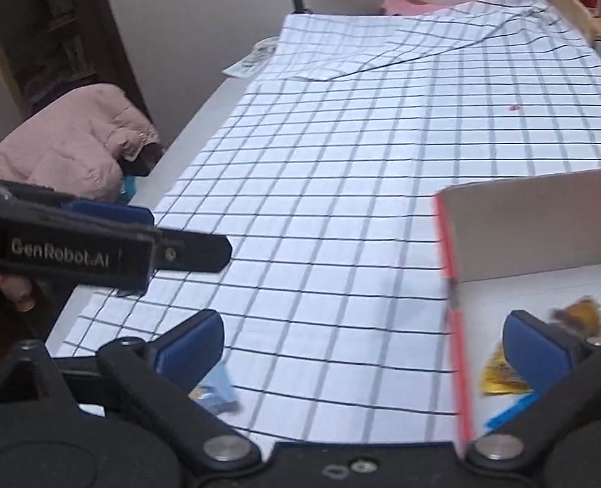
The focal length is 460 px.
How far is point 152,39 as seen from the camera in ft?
4.208

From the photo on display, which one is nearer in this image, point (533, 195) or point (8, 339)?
point (533, 195)

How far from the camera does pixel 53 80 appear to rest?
312.3 cm

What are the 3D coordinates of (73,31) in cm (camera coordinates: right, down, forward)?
(-171.5, -148.9, 282.2)

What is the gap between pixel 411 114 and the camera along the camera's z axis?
670mm

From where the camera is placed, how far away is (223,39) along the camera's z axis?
49.13 inches

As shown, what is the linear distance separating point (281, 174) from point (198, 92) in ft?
2.956

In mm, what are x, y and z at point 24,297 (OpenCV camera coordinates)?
(-830, 170, 1195)

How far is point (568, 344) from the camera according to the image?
0.093 m

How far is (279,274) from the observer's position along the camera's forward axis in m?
0.483

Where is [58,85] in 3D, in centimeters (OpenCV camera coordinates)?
(-192.1, -116.5, 307.6)

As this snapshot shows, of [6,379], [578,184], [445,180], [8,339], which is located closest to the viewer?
[6,379]

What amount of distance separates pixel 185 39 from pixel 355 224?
104.2cm

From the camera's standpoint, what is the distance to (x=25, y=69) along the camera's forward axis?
116.60 inches

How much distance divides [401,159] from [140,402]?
1.819ft

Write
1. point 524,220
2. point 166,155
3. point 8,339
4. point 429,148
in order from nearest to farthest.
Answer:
point 524,220
point 429,148
point 166,155
point 8,339

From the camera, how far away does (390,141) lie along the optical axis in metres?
0.624

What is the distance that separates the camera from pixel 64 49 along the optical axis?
303.0cm

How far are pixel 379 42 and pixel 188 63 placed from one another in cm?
66.4

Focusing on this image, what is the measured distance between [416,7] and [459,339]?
1035 millimetres

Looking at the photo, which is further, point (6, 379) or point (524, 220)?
point (524, 220)

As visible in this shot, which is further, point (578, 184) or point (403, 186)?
point (403, 186)

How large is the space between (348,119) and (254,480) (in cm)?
69.1
